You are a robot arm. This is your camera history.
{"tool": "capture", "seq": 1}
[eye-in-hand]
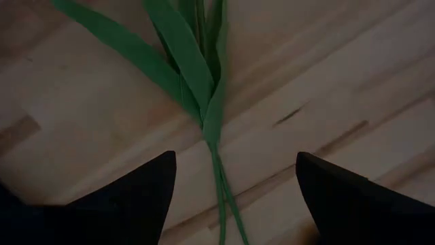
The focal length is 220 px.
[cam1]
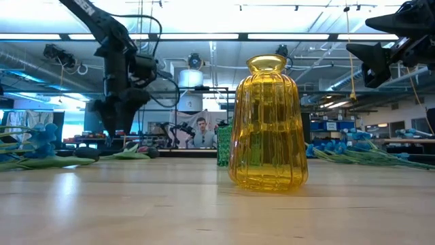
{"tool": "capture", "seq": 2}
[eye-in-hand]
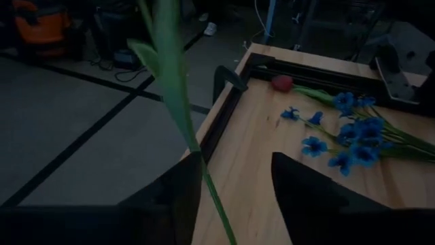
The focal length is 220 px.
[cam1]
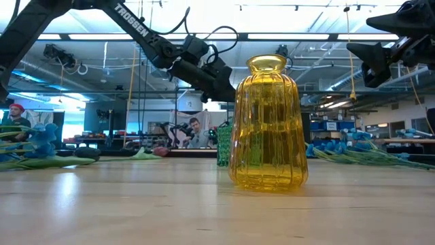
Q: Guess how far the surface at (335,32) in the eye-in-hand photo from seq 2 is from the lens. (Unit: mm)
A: The depth is 2934 mm.
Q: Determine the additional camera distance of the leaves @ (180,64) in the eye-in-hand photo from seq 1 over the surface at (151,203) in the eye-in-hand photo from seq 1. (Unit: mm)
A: About 67 mm further away.
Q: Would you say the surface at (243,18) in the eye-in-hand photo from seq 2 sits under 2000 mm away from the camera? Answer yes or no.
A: No.
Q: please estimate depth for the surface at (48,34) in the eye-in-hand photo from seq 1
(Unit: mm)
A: 141 mm, roughly.
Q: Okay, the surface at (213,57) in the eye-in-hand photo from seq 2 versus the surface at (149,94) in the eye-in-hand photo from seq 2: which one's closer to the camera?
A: The surface at (149,94) in the eye-in-hand photo from seq 2, by the look of it.
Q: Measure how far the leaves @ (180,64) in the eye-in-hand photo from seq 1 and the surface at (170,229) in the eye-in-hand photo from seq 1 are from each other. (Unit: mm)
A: Around 134 mm.
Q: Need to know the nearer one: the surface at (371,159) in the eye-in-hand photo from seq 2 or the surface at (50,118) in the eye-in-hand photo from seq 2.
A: Going with the surface at (371,159) in the eye-in-hand photo from seq 2.
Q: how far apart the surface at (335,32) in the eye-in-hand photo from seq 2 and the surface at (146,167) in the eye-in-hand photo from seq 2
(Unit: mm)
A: Around 2981 mm, point to point.
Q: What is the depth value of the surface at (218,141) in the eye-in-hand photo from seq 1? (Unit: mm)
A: The depth is 166 mm.
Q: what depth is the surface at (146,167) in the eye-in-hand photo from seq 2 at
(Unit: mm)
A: Around 1306 mm.
